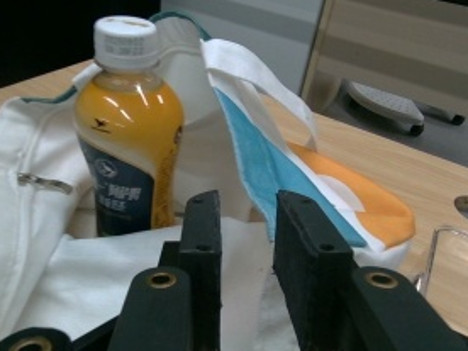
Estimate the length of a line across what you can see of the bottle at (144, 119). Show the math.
Physical span ~ 5.6 cm
Edges: (79, 133), (182, 112)
Span in the image = sqrt((182 - 79)**2 + (133 - 112)**2) = 105 px
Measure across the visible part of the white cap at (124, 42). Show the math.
Physical span ~ 3.0 cm
Edges: (95, 42), (158, 42)
Span in the image = 158 - 95 = 63 px
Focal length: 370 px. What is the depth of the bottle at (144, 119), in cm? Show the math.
Distance = focal length * physical span / span in the image = 370 * 5.6 / 105 = 19.7 cm
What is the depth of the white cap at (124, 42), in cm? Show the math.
Distance = focal length * physical span / span in the image = 370 * 3.0 / 63 = 17.6 cm
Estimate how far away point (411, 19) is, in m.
1.20
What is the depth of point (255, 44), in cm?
148.5
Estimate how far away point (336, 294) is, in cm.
7.6
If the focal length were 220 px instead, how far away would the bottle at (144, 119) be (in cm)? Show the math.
Distance = focal length * physical span / span in the image = 220 * 5.6 / 105 = 11.7 cm
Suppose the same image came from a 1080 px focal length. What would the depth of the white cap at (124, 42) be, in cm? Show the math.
Distance = focal length * physical span / span in the image = 1080 * 3.0 / 63 = 51.4 cm
